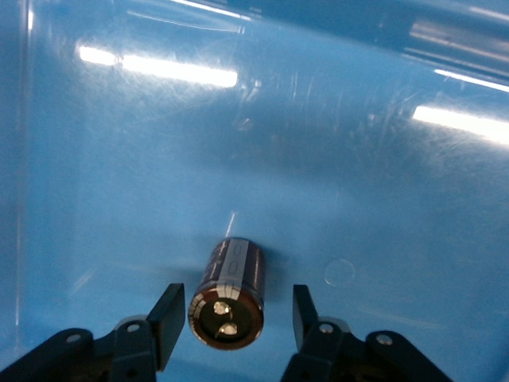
Which horizontal and vertical shift centers the end effector on the capacitor located at (226, 293)? Roughly is fine.

Left by 0 centimetres, then up by 3 centimetres.

Report the depth value at the capacitor located at (226, 293). Roughly is fine.

12 centimetres.

